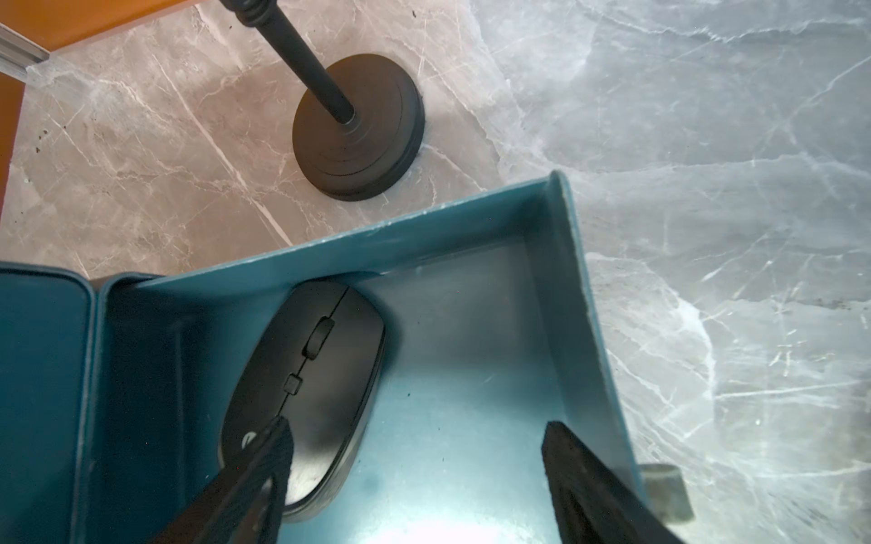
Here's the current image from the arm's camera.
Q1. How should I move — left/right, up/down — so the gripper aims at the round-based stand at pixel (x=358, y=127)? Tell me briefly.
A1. 5.5 centimetres to the left and 7.1 centimetres up.

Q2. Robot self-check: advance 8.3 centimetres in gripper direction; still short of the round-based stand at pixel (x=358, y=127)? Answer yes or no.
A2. yes

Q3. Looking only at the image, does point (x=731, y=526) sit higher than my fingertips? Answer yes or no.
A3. No.

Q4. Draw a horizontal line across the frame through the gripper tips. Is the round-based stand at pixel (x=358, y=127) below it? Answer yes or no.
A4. No.

